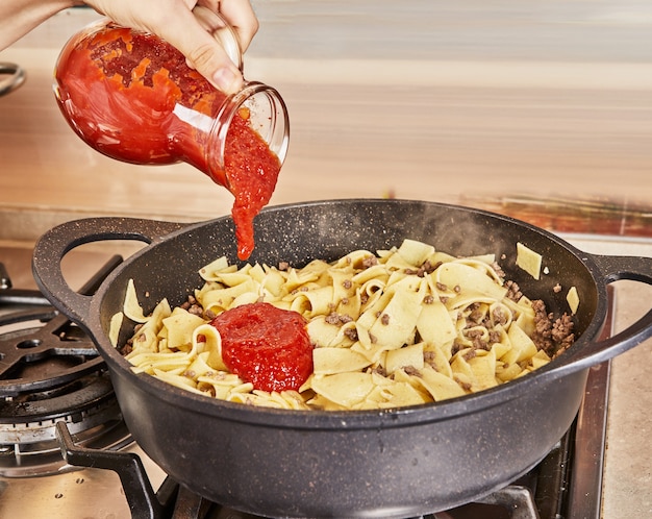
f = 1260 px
How far does the pan side handle seen at (76, 239) lie from the point of view of this shot (cm)? Tell me briefly.
Maybe 70.2 centimeters.

